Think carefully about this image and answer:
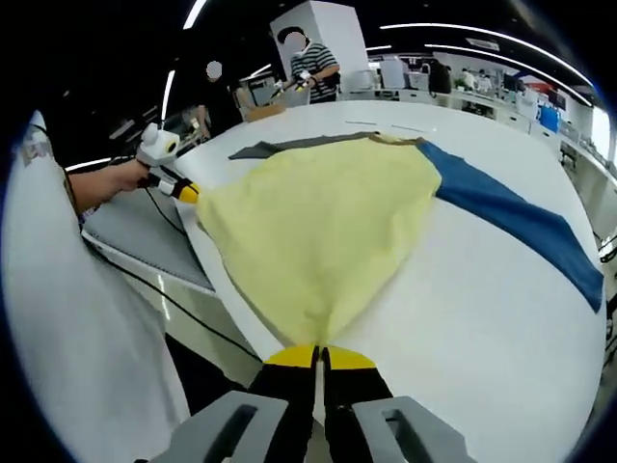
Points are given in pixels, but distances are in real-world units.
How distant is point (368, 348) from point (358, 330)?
0.02 meters

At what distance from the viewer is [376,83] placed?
2.02 m

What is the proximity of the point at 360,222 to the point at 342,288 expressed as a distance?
0.247 feet

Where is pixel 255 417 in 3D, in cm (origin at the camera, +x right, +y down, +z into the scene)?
(-1.8, 5.1, 4.4)

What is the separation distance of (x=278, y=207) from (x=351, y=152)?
183mm

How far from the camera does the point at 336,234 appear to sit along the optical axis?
190mm

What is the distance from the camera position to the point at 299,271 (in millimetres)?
174

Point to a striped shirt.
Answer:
(315, 67)

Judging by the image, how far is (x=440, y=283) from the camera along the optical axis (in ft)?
0.46

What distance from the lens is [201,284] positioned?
0.22 metres

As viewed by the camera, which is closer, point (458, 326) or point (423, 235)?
point (458, 326)

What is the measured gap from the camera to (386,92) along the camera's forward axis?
2.13m

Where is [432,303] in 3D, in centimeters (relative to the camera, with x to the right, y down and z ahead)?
(8.9, 4.2, 13.3)

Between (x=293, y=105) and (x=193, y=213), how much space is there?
1.57 m

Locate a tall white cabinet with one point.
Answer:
(332,29)

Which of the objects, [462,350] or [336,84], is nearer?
[462,350]

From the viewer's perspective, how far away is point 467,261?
143 millimetres

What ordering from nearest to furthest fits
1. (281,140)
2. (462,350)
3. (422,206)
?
(462,350) < (422,206) < (281,140)

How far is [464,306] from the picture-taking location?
12.2cm
